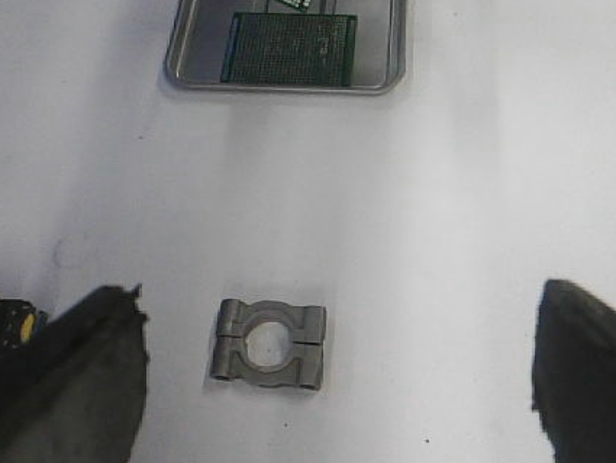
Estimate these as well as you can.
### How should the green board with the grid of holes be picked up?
Hold it gently by its edges and avoid bending it.

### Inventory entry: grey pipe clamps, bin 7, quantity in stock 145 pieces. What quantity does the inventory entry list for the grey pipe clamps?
145 pieces

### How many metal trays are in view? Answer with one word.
One

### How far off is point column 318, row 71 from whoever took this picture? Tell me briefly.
About 41.0cm.

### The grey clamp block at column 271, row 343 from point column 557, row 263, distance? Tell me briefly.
About 14.7cm apart.

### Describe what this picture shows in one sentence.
A grey metal clamp with a round opening lies on a white surface between two blurry dark gripper fingers, with a metal tray holding green circuit boards at the top and a black and yellow object at the left edge.

